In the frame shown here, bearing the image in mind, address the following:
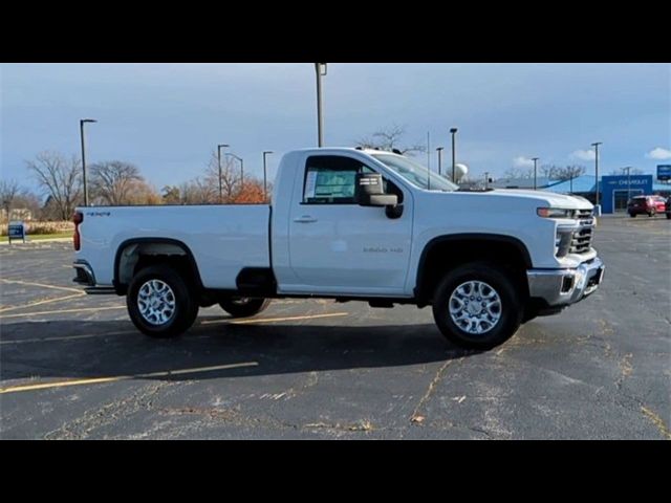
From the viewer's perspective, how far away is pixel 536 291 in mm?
5465

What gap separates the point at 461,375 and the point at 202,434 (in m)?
2.40

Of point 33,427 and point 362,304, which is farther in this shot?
point 362,304

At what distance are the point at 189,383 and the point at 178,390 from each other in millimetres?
207

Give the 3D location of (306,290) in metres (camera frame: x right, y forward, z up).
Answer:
(-0.33, 6.32, -0.45)

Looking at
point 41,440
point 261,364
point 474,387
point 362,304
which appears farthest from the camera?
point 362,304

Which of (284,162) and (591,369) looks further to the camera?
(284,162)

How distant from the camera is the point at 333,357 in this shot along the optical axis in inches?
227

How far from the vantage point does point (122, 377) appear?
5.25 m

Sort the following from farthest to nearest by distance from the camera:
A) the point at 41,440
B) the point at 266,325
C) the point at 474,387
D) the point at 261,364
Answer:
1. the point at 266,325
2. the point at 261,364
3. the point at 474,387
4. the point at 41,440

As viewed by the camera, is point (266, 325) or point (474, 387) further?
point (266, 325)

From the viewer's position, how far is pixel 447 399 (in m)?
4.43

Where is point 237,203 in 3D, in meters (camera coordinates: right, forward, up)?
(-1.18, 6.63, 0.58)

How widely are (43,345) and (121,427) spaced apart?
3.29 metres

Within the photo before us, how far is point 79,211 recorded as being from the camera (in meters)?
6.98

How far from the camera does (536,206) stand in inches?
215

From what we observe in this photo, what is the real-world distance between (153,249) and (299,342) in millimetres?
2218

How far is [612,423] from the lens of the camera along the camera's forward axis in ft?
12.6

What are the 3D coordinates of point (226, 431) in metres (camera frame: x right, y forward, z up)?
(-0.77, 3.91, -1.28)

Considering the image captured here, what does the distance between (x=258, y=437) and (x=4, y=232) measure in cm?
4484

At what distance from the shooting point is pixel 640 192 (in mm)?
71500

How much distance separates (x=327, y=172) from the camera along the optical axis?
20.6 ft

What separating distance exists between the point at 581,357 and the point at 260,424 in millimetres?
3392
